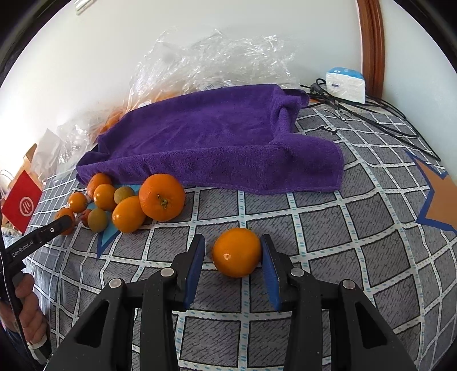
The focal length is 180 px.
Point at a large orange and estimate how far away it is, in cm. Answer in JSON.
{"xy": [237, 251], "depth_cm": 9.6}
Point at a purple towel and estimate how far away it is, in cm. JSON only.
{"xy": [230, 138], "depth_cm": 21.1}
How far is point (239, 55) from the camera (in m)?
0.297
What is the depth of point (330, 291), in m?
0.061
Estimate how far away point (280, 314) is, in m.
0.087
